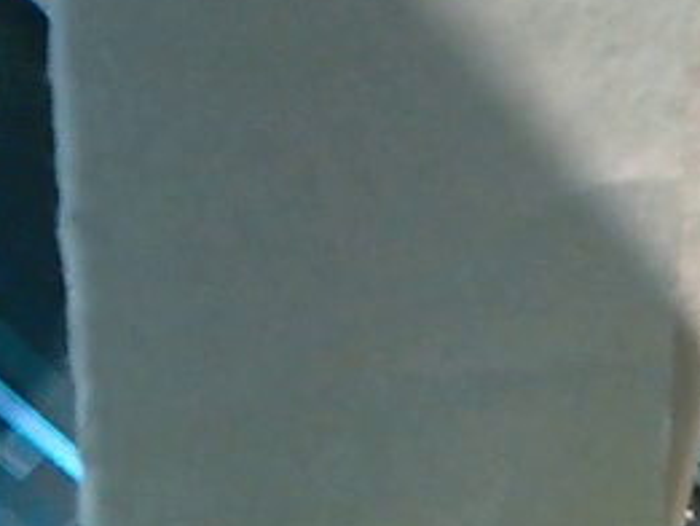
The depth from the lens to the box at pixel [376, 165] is 5.2 centimetres.
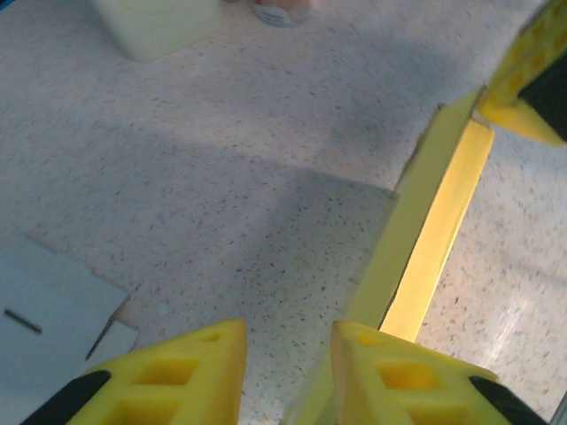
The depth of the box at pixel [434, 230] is 16.4 centimetres.
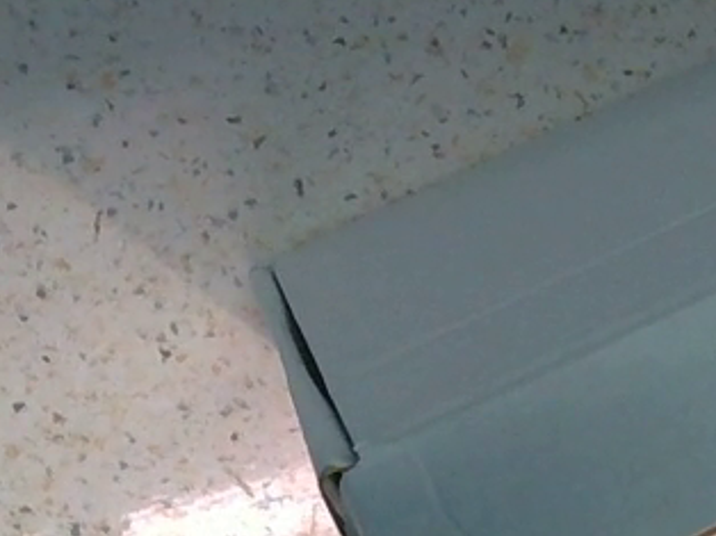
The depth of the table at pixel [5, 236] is 21.0 centimetres.
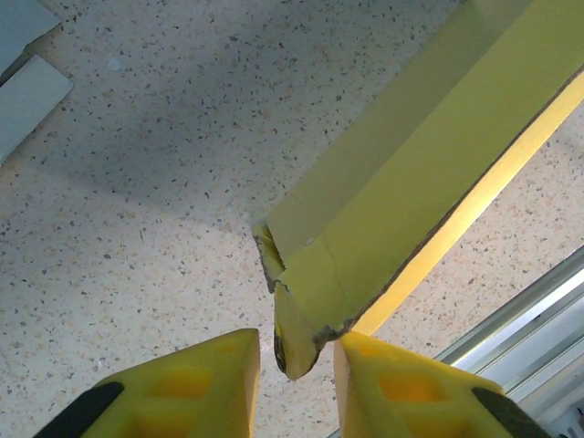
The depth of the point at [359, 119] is 22.7 centimetres.
